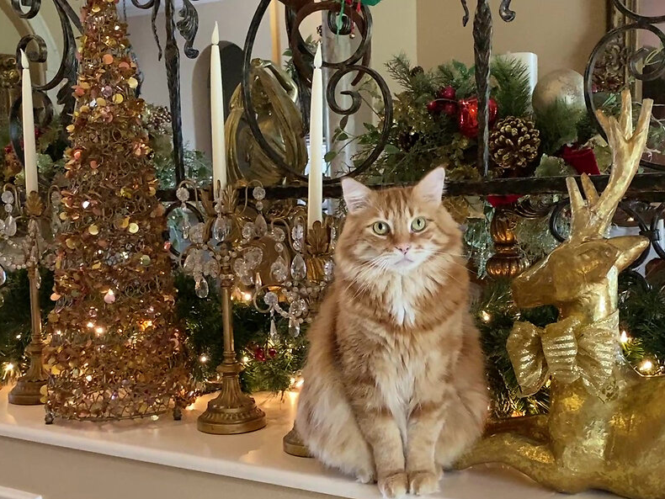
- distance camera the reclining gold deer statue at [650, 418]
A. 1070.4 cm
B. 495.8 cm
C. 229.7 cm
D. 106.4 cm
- D
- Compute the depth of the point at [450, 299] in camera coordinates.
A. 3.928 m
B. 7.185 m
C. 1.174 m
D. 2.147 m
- C
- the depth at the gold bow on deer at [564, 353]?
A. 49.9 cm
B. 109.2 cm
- B
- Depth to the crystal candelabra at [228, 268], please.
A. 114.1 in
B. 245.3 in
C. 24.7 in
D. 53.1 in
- D
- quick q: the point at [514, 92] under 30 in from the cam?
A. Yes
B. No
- B
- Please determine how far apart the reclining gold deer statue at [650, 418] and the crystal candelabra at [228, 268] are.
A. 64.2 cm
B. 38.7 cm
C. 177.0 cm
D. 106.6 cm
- A
